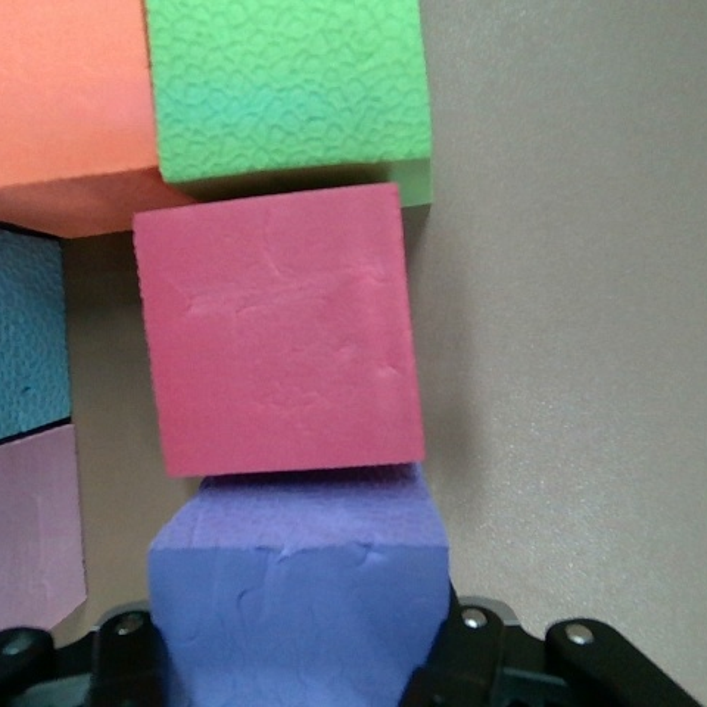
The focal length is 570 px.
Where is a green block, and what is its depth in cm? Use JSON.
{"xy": [283, 95], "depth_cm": 11.7}
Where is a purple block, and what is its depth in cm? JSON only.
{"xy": [299, 585], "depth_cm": 10.9}
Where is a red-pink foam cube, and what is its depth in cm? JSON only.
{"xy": [277, 302], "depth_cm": 12.0}
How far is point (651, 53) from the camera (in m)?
0.168
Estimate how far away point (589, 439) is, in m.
0.177
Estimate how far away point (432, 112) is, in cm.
17.5
